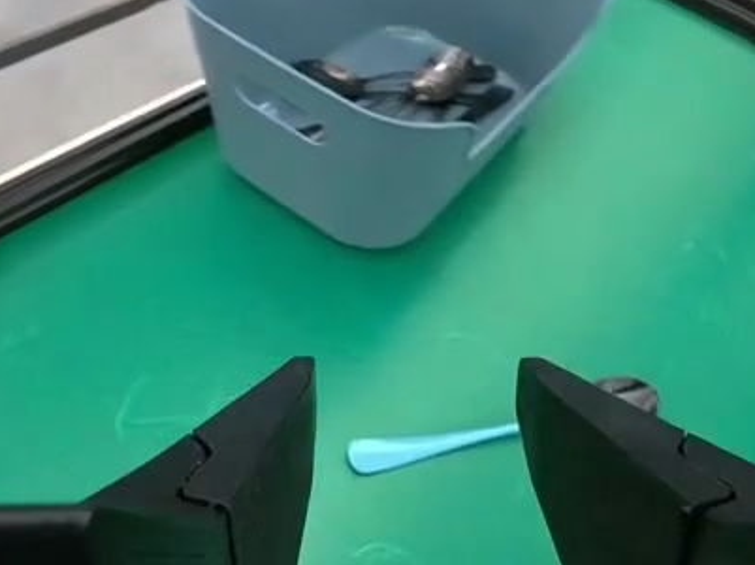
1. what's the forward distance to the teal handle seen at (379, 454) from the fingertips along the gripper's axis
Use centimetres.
about 15.6 cm
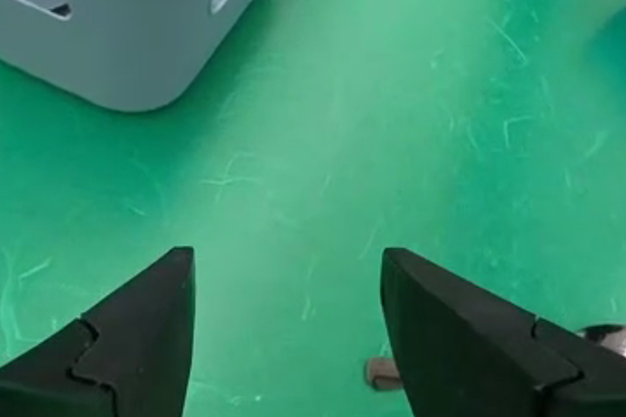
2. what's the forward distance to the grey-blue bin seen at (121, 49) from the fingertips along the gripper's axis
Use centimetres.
about 21.4 cm
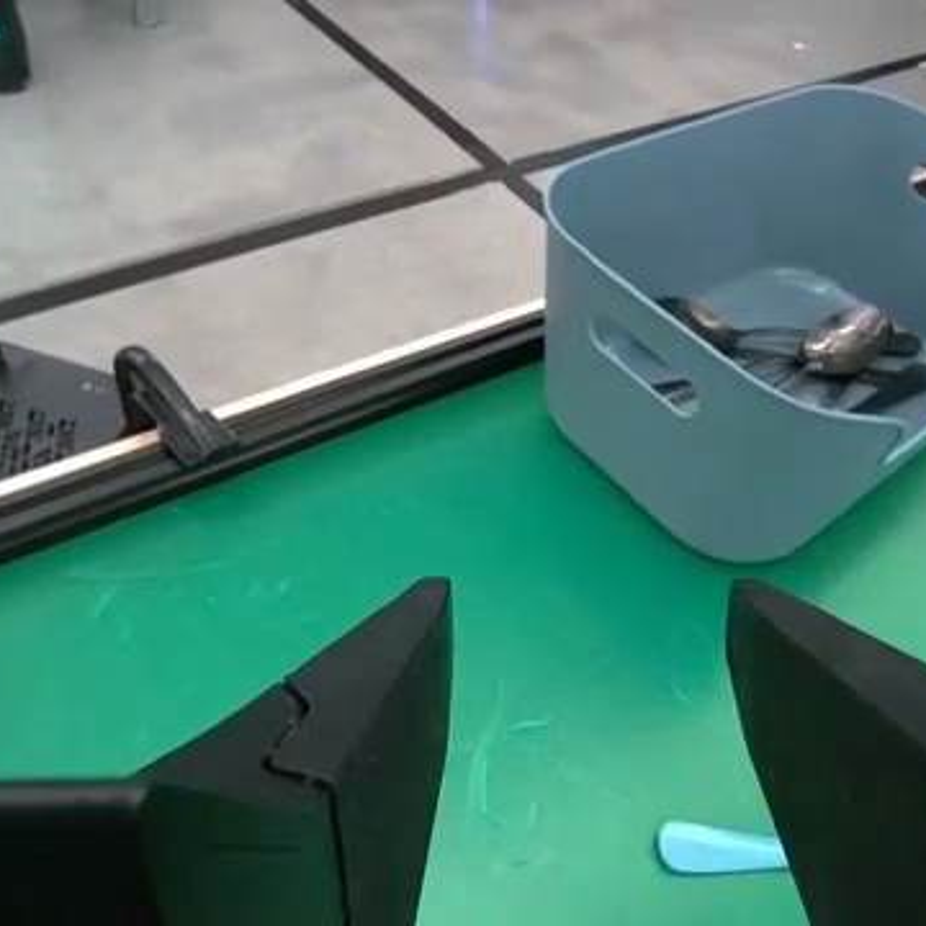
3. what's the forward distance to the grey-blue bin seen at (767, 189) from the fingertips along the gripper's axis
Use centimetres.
about 41.1 cm
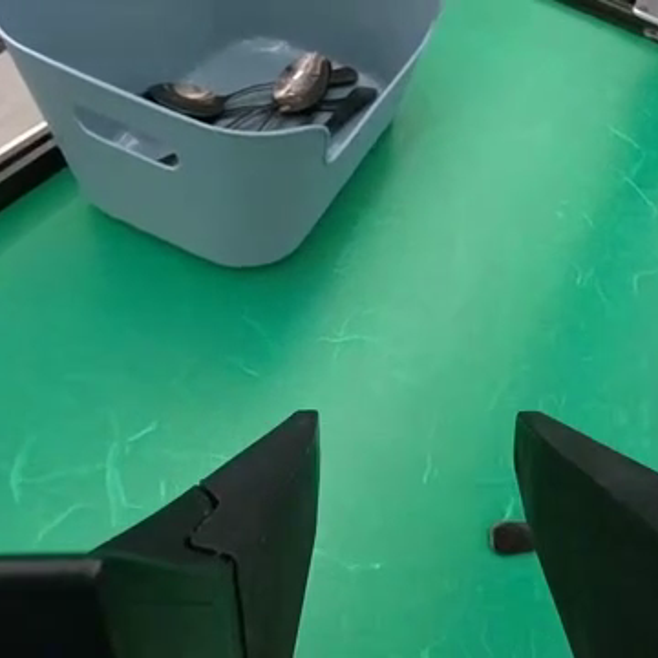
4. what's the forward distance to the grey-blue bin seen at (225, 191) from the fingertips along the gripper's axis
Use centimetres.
about 20.6 cm
